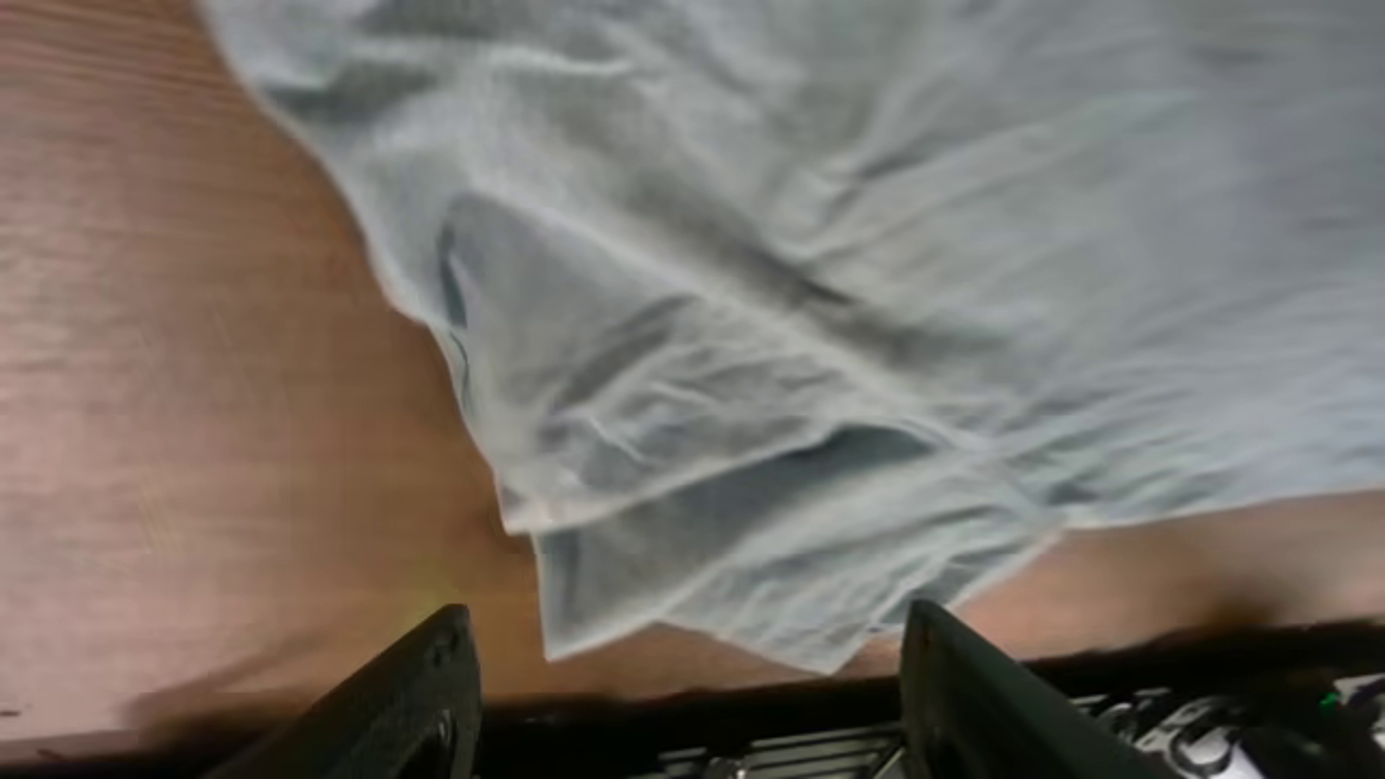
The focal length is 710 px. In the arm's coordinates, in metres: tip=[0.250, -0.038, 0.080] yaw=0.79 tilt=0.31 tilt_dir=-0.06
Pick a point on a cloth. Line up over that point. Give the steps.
Cloth: pixel (888, 278)
Going straight down, the gripper lands at: (613, 290)
Offset right in the picture ≈ 0.071 m
Offset up in the picture ≈ -0.006 m
Picture right, in the arm's axes = (cos(yaw), sin(yaw)) = (cos(0.79), sin(0.79)) = (0.704, 0.710)
Picture up, in the arm's axes = (-sin(yaw), cos(yaw)) = (-0.710, 0.704)
Move = offset right * picture right + offset up * picture up = 0.071 * (0.704, 0.710) + (-0.006) * (-0.710, 0.704) = (0.054, 0.046) m
New position = tip + move = (0.250, -0.038) + (0.054, 0.046) = (0.304, 0.008) m
Length of the move = sqrt(0.054^2 + 0.046^2) = 0.071 m
Already lined up (within 0.02 m)? 0.071 >= 0.02, so no
